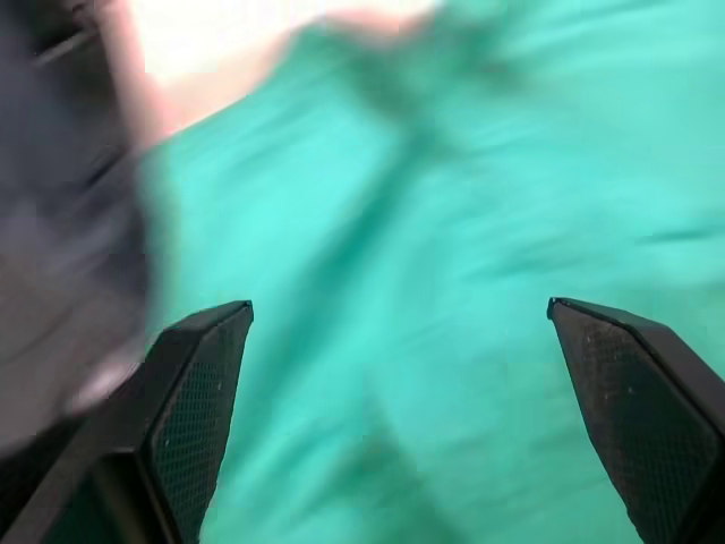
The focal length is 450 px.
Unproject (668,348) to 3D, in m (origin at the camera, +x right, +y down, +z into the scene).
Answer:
(0.049, 0.012, 0.071)

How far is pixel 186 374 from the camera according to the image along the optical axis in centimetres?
6.8

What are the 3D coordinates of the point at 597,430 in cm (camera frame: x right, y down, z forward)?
(4.5, 3.0, 8.5)

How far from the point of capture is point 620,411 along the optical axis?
0.08 meters

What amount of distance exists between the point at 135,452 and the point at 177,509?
0.01m

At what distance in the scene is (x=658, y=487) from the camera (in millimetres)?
67

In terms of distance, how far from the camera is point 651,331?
0.07 metres

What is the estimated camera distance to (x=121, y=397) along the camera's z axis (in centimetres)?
6.4

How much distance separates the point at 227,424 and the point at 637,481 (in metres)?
0.07

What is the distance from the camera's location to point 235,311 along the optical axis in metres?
0.10

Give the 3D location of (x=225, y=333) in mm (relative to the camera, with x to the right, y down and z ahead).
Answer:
(-26, 12, 88)

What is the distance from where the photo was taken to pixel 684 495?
62 mm

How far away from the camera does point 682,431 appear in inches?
2.44

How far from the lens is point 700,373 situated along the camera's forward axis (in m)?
0.07
